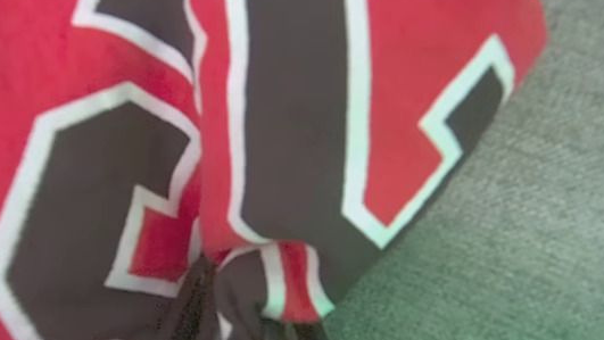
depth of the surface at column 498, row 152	3.6 inches
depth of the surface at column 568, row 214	3.5 inches
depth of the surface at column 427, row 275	3.5 inches
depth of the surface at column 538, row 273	3.5 inches
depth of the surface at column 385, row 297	3.5 inches
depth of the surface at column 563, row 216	3.5 inches
